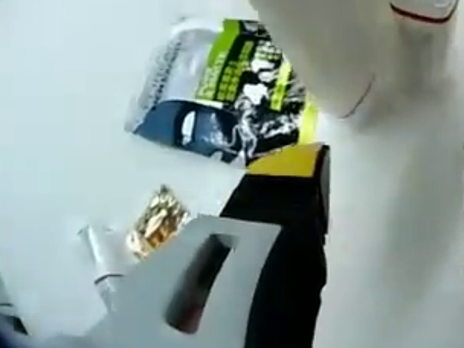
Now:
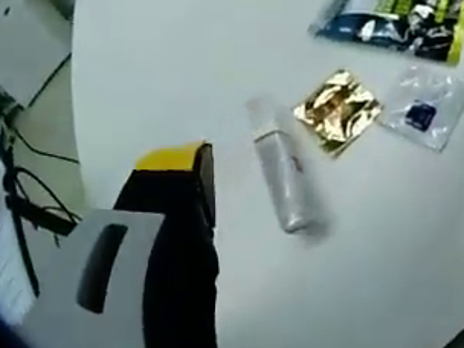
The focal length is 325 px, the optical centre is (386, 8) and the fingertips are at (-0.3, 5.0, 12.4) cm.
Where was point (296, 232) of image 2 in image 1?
out of view
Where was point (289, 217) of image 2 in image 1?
out of view
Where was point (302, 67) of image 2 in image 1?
[127, 181]
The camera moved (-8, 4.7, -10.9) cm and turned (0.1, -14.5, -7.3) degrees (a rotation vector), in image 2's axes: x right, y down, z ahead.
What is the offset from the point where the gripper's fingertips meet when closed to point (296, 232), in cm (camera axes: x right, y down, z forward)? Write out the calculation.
Same point in image 1: out of view, so can't triangulate
Estimated depth ≈ 20.3 cm
Right of the camera ≈ -7.1 cm
Down from the camera ≈ 17.6 cm
From the fingertips = (right, down, depth) - fingertips = (-7.1, 17.6, 20.3) - (-0.3, 5.0, 12.4) = (-6.8, 12.6, 7.9) cm
Would closing now pinch that exact spot? no
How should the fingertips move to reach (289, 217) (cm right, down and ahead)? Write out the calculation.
Same point in image 1: out of view, so can't triangulate
Estimated depth ≈ 18.9 cm
Right of the camera ≈ -7.0 cm
Down from the camera ≈ 14.9 cm
From the fingertips = (right, down, depth) - fingertips = (-7.0, 14.9, 18.9) - (-0.3, 5.0, 12.4) = (-6.7, 9.9, 6.5) cm
Would closing now pinch that exact spot? no
